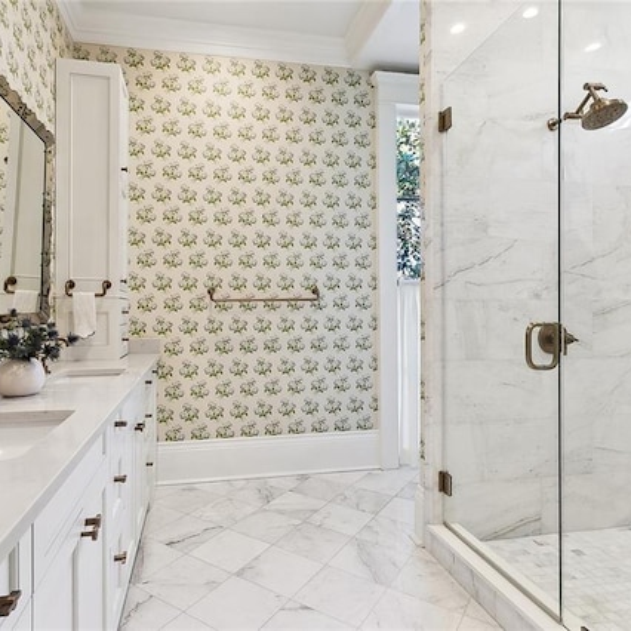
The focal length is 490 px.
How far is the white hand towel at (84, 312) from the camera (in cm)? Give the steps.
Endpoints: (83, 291), (84, 338)
Physical size ≈ 24.2 cm
Size in the image = √((84 − 83)² + (338 − 291)²) = 47 px
Depth = focal length × physical size / size in the image = 490 × 24.2 / 47 = 252.3 cm
